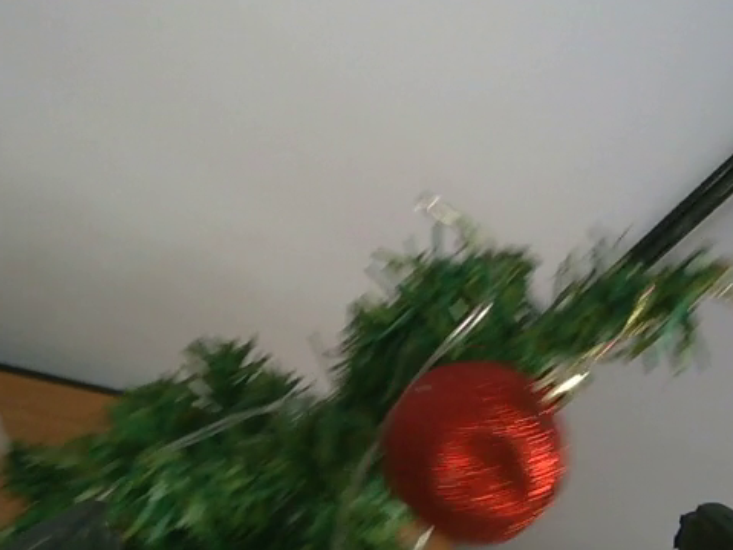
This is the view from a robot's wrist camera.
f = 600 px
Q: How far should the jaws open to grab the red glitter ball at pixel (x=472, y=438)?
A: 0.048 metres.
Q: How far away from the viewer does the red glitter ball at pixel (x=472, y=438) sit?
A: 0.162 metres.
